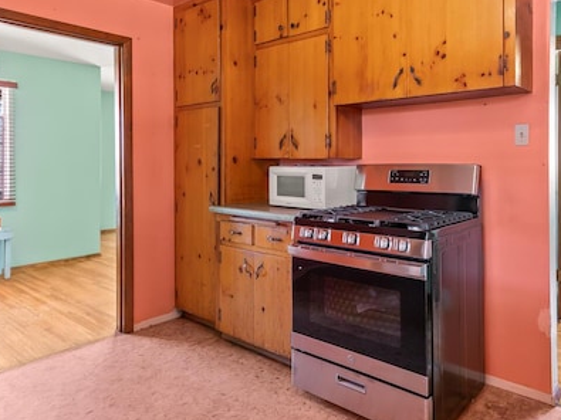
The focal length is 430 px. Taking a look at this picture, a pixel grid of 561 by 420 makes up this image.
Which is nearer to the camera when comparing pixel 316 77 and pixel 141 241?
pixel 316 77

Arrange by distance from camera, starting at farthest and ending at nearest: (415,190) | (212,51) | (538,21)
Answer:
(212,51)
(415,190)
(538,21)

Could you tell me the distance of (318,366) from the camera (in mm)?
2265

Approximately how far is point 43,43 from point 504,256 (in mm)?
5116

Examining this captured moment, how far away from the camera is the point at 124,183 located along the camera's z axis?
3.44 meters

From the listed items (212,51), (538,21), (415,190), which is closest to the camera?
(538,21)

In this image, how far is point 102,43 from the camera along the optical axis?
3305mm

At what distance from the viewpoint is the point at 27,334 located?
3546 mm

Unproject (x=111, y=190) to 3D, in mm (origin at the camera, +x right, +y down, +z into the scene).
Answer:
(-2944, -354, 8202)

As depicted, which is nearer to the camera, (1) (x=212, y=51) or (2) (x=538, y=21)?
(2) (x=538, y=21)

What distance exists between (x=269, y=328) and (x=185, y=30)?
2.38 metres

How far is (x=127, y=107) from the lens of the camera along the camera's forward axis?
3405 mm

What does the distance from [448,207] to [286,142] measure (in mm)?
1250

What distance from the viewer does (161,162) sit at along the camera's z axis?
143 inches

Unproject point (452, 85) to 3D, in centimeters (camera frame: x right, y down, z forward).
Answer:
(89, -64, 209)

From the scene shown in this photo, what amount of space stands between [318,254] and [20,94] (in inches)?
196

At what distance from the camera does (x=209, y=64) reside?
329 centimetres

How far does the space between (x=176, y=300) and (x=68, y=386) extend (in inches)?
44.9

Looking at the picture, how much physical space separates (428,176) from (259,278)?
1244mm

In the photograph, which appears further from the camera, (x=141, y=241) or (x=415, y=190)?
(x=141, y=241)

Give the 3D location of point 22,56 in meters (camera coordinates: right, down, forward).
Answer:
(-3.02, -1.84, 5.59)

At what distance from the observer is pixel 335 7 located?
2.65 metres

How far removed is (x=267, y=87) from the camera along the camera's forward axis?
3.18m
